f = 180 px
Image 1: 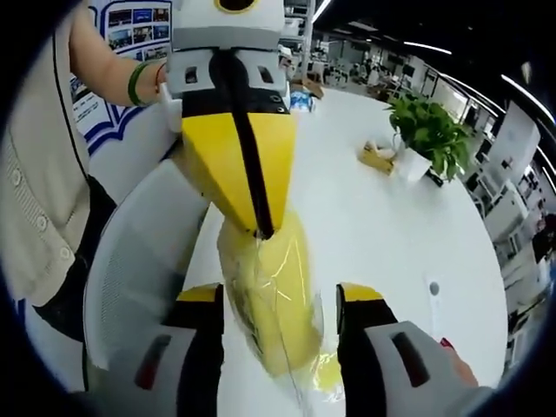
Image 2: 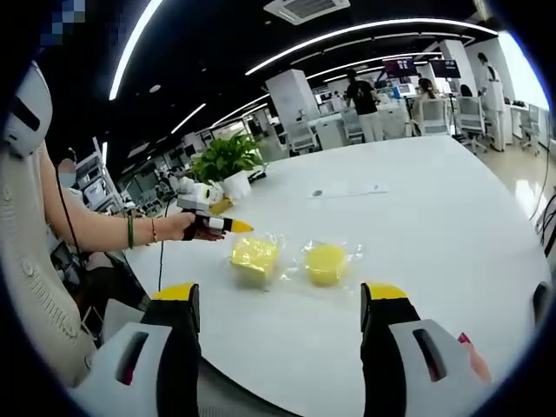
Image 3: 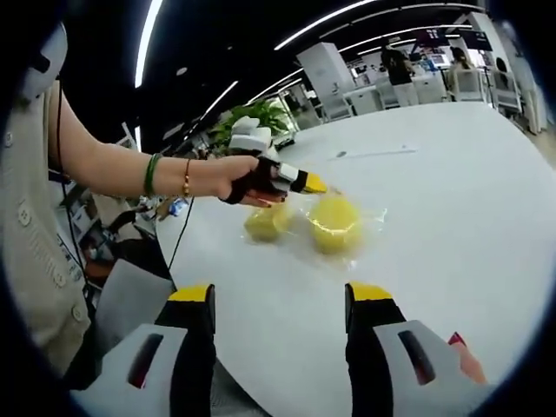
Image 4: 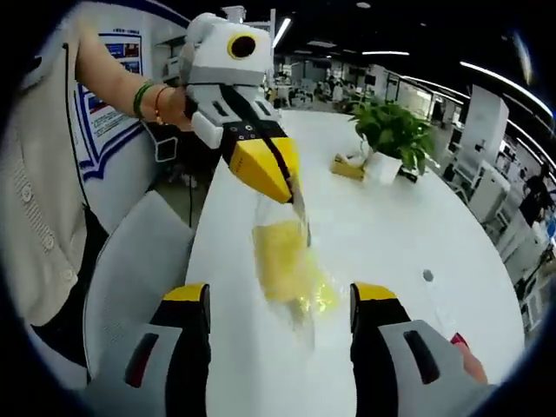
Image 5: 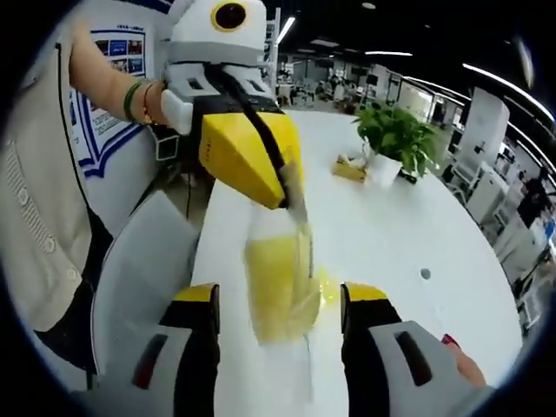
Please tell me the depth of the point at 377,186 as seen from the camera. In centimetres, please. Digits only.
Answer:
67.0
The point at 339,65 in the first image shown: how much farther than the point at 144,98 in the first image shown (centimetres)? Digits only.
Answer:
399.9
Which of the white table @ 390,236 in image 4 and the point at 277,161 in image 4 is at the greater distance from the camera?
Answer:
white table @ 390,236 in image 4
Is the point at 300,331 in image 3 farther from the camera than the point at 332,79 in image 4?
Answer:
No.
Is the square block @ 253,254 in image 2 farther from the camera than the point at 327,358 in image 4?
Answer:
Yes.
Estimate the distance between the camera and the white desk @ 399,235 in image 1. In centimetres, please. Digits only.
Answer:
42.2
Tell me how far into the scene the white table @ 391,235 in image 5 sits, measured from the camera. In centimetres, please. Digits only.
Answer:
47.9
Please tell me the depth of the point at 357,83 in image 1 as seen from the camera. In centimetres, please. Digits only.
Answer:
454.1
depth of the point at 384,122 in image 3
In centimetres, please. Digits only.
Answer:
63.0
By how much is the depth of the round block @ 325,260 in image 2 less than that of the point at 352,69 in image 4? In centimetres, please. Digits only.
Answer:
377.8
